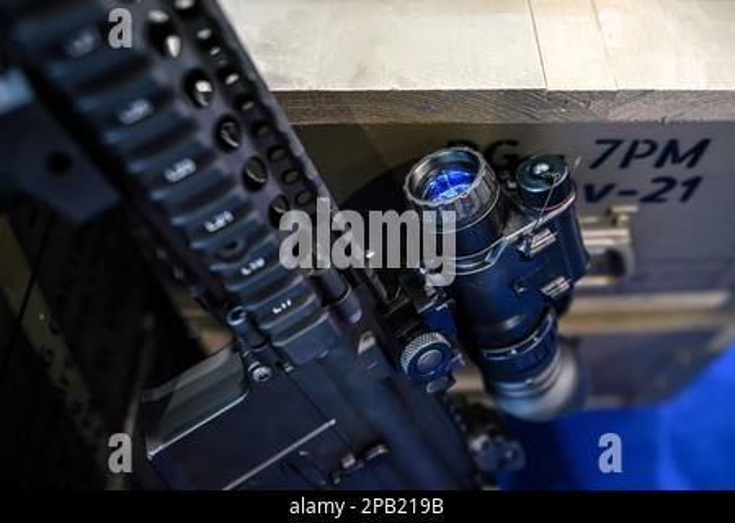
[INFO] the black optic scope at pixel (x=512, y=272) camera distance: 40.5 cm
